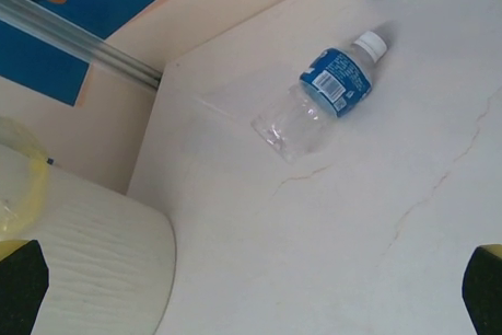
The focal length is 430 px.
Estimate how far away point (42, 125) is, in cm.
77.7
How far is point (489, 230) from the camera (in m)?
0.309
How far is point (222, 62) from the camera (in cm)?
72.0
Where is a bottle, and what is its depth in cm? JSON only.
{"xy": [295, 125], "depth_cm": 43.0}
